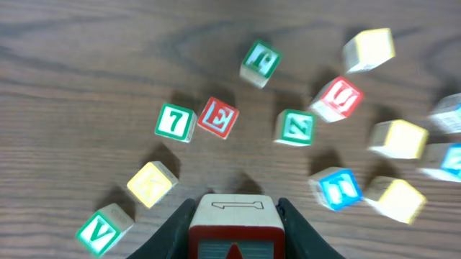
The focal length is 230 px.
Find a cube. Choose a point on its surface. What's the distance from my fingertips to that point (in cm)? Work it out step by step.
Where the fingertips would meet: pixel (230, 212), depth: about 9.5 cm
Cube: pixel (260, 63), depth: about 22.4 cm
Forward = object depth - fingertip depth = 22.4 - 9.5 = 12.9 cm
Right of the fingertips: about 2.8 cm
Down from the fingertips: about -9.7 cm
Total distance = sqrt(forward^2 + right^2 + down^2) = sqrt(12.9^2 + 2.8^2 + (-9.7)^2) = 16.4 cm
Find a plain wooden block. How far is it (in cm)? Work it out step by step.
Location: (399, 137)
Opposite edges: (392, 157), (404, 120)
Size in pixels = sqrt((404 - 392)^2 + (157 - 120)^2) = 39 px
True size: about 3.9 cm
Distance = focal length * true size / size in pixels = 230 * 3.9 / 39 = 23.0 cm
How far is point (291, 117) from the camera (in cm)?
21.9
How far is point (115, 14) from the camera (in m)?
0.256
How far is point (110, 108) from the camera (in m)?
0.246
